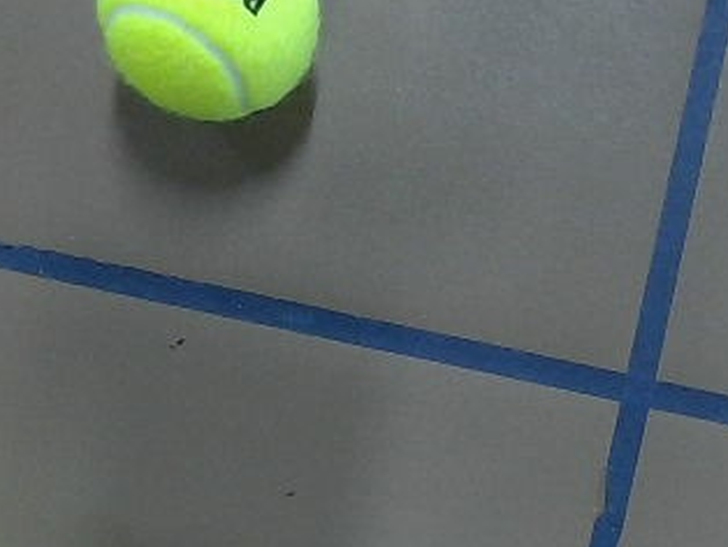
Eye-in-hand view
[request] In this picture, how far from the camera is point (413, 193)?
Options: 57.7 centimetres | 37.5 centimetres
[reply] 37.5 centimetres
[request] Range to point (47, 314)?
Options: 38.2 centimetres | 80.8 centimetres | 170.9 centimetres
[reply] 38.2 centimetres
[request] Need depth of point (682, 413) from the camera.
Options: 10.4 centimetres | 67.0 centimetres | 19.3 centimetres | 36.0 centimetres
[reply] 36.0 centimetres
